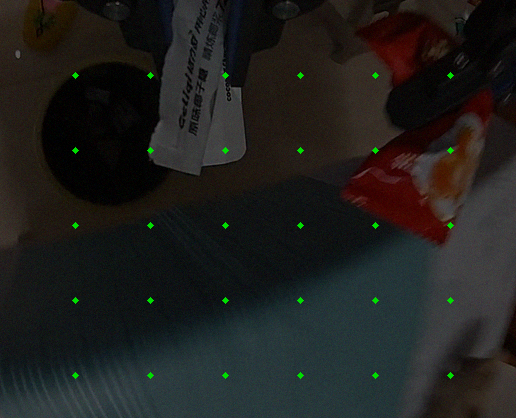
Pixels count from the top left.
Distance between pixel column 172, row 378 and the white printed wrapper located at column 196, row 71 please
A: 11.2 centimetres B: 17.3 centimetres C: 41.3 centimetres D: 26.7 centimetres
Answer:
A: 11.2 centimetres
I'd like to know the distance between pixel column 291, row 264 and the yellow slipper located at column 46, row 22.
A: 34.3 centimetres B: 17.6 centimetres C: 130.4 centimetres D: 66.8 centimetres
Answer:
D: 66.8 centimetres
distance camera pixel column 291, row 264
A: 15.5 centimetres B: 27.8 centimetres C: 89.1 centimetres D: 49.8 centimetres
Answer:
A: 15.5 centimetres
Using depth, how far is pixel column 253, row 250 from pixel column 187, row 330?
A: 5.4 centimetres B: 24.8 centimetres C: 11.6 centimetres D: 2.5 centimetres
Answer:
A: 5.4 centimetres
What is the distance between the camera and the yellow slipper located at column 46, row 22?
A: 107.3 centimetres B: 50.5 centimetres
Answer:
B: 50.5 centimetres
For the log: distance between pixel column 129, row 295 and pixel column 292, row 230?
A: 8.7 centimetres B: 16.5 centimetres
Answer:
A: 8.7 centimetres
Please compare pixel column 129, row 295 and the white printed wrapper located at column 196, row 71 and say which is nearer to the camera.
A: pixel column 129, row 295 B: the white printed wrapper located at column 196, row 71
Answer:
B: the white printed wrapper located at column 196, row 71
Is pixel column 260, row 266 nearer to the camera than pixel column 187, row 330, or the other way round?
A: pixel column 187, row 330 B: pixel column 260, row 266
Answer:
A: pixel column 187, row 330
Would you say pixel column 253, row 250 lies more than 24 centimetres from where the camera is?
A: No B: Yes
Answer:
A: No
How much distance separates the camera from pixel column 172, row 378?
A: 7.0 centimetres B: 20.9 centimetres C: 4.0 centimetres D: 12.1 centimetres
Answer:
D: 12.1 centimetres
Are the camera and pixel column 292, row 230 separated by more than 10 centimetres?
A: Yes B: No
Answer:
A: Yes
